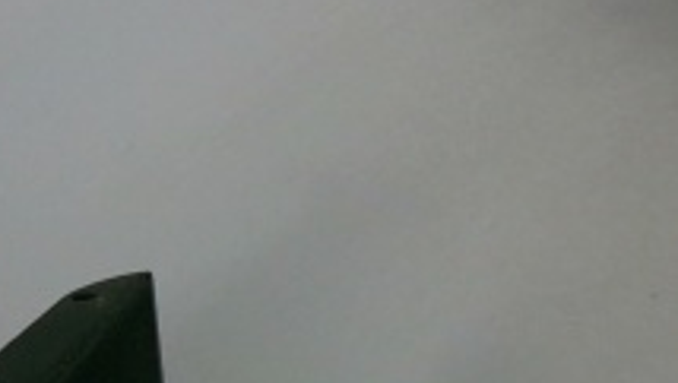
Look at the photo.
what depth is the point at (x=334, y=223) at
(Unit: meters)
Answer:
about 0.218 m
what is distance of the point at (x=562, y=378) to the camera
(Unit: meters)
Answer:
about 0.176 m
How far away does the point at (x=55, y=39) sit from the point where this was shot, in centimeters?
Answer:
about 29.5 cm
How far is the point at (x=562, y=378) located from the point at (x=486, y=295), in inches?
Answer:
about 1.3 in
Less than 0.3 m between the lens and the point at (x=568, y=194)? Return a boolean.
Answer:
true
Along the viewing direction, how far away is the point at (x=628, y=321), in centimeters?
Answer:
about 18.5 cm
